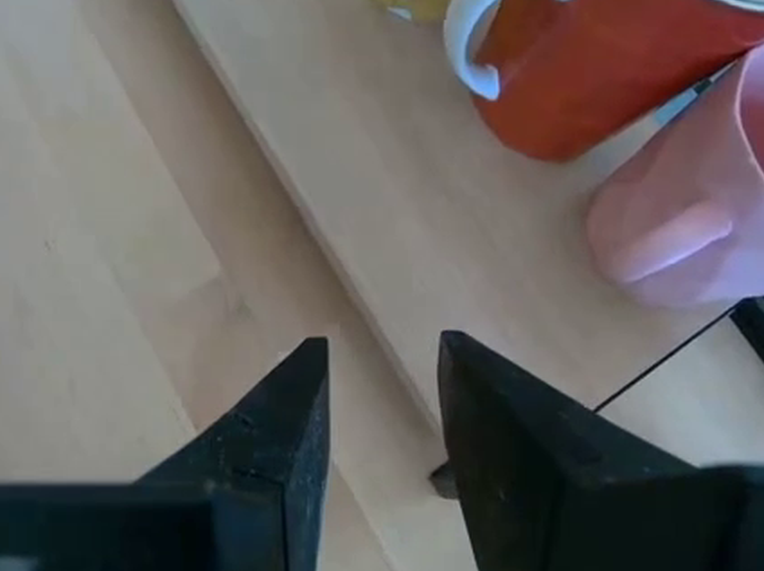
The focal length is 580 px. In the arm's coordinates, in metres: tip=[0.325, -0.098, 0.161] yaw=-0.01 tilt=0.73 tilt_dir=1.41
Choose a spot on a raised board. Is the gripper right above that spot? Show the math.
Raised board: at (344, 182)
Going straight down, the gripper lands at: (295, 444)
Gap right in the picture ≈ 0.016 m
Gap up in the picture ≈ 0.113 m
Picture right, in the arm's axes = (cos(yaw), sin(yaw)) = (cos(-0.01), sin(-0.01)) = (1.000, -0.010)
Picture up, in the arm's axes = (-sin(yaw), cos(yaw)) = (0.010, 1.000)
Move = gap right · picture right + gap up · picture up = 0.016 · (1.000, -0.010) + 0.113 · (0.010, 1.000) = (0.017, 0.113) m
Goal = tip + move = (0.325, -0.098) + (0.017, 0.113) = (0.342, 0.015) m
Length of the move = √(0.017² + 0.113²) = 0.114 m
Lined up (within 0.02 m)? 0.114 ≥ 0.02, so no
